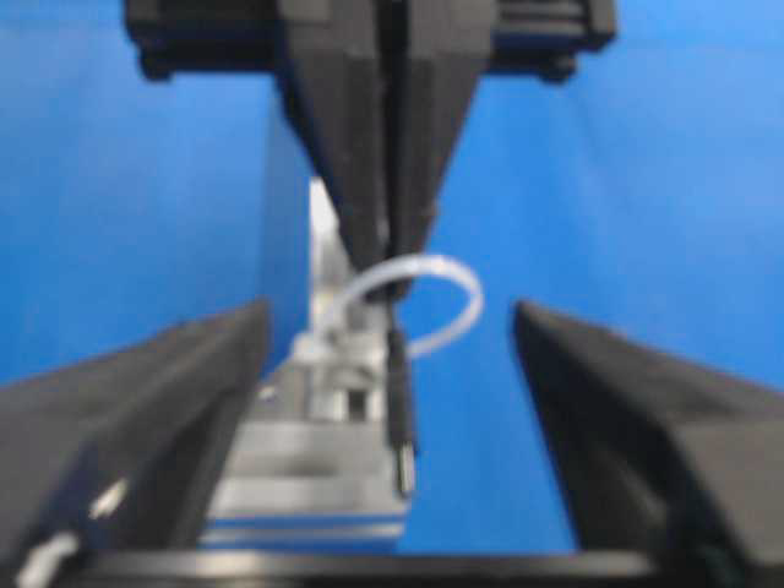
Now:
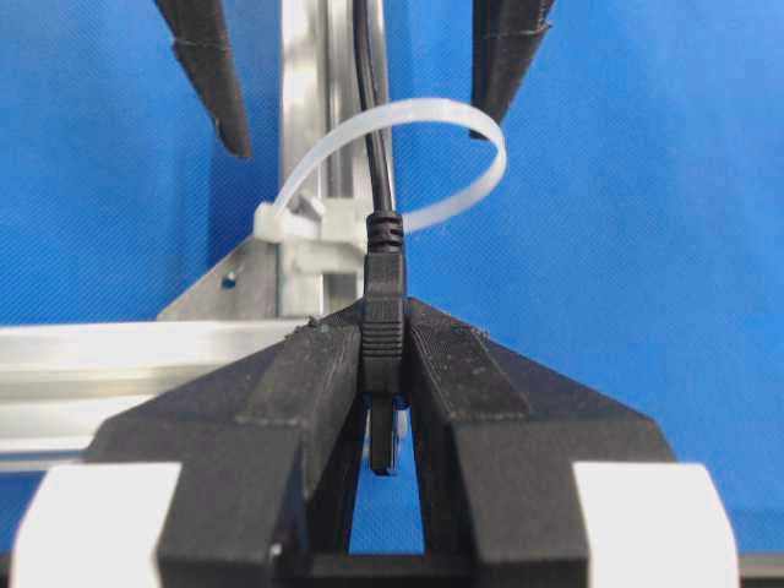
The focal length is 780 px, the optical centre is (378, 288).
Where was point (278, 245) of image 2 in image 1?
[311, 367]
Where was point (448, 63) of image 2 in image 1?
[442, 236]
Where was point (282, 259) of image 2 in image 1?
[314, 377]
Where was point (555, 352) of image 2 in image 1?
[528, 462]
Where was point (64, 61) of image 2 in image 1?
[140, 229]
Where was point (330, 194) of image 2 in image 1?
[351, 330]
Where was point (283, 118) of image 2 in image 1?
[315, 273]
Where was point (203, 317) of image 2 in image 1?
[251, 422]
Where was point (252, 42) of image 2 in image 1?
[288, 218]
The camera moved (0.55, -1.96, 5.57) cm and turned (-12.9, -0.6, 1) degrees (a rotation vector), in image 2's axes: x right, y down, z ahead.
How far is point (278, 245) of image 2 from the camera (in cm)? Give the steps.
In image 1: (311, 367)
Lens distortion: small
Corrected for the turn = (311, 367) rotated by (12.9, 0.6, -1) degrees = (319, 192)
Shift in y = 192 - 245 = -53 px
Pixels from centre = 192 - 288 = -96 px
Depth = (focal length * move down - pixels from centre * move ahead) / shift = (780 * (-1.96) - (-96) * 5.57) / (-53) = (-1528.8 - (-534.72)) / (-53) = -994.08 / (-53) = 18.8 cm
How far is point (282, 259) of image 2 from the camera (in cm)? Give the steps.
In image 1: (314, 377)
Lens distortion: small
Corrected for the turn = (314, 377) rotated by (12.9, 0.6, -1) degrees = (322, 202)
Shift in y = 202 - 259 = -57 px
Pixels from centre = 202 - 288 = -86 px
Depth = (focal length * move down - pixels from centre * move ahead) / shift = (780 * (-1.96) - (-86) * 5.57) / (-57) = (-1528.8 - (-479.02)) / (-57) = -1049.78 / (-57) = 18.4 cm
